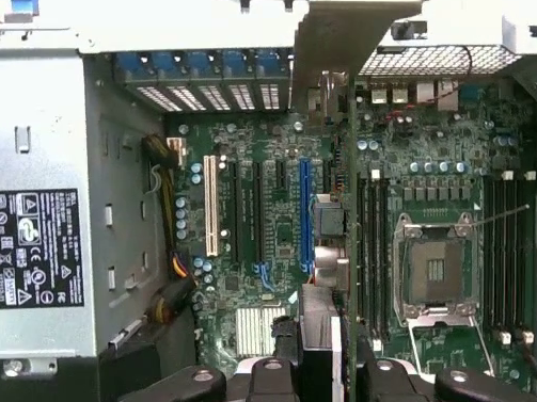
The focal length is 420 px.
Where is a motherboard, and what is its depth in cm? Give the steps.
Pixel: (442, 169)
Opposite edges: (176, 237), (532, 237)
Span in pixels = 532 - 176 = 356 px
Real span ~ 31.7 cm
Depth = focal length * real span / span in pixels = 420 * 31.7 / 356 = 37.4 cm
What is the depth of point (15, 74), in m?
0.220
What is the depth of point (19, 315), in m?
0.226
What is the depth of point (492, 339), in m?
0.379
